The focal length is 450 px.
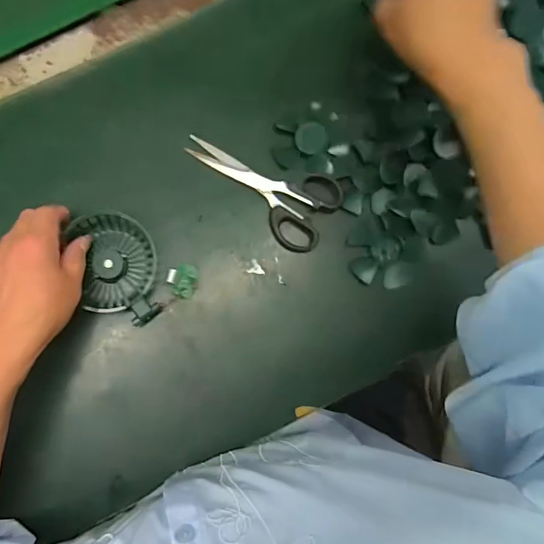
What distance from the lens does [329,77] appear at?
463 millimetres

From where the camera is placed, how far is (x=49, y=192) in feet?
1.38

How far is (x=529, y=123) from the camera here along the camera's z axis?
33.6 cm

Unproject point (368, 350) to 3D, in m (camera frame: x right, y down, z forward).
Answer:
(0.088, 0.077, 0.446)

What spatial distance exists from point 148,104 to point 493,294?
346 millimetres

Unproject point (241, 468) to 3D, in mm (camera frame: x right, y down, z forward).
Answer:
(-25, 146, 325)

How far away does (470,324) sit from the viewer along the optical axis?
37.7cm

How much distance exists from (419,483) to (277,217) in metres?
0.26

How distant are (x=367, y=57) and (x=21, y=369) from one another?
420 millimetres

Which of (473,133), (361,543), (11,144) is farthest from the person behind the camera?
(11,144)

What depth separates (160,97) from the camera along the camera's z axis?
447 mm

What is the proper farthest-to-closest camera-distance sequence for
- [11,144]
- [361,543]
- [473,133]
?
[11,144]
[473,133]
[361,543]

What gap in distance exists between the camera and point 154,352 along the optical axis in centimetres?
40.9

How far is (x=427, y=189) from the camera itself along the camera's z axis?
17.92 inches

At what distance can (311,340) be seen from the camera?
17.19 inches

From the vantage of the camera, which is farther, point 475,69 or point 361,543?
point 475,69

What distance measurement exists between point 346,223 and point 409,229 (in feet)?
0.19

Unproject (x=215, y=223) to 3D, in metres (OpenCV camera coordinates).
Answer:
(-0.058, -0.045, 0.438)

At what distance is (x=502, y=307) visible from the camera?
1.124 ft

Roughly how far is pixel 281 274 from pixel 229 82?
195 mm

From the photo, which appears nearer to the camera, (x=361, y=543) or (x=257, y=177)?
(x=361, y=543)

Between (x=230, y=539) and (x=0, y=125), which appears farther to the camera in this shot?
(x=0, y=125)

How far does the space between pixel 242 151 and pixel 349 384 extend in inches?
9.68
